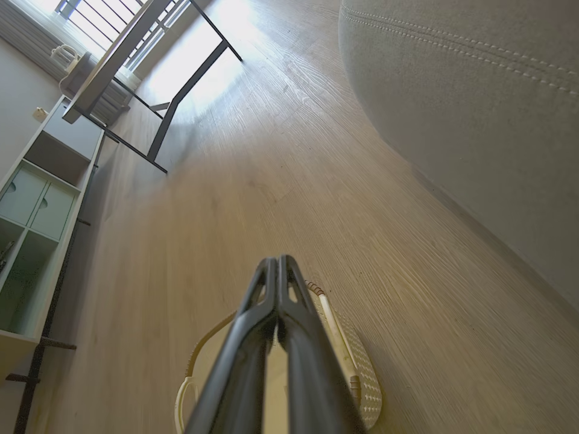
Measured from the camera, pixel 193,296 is 85.5 cm away.
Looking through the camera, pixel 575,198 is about 17.8 cm away.
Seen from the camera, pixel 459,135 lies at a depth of 25.3 cm.
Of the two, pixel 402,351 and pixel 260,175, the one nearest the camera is pixel 402,351.
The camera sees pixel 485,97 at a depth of 21.0 cm.
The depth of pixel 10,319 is 130.2 cm.
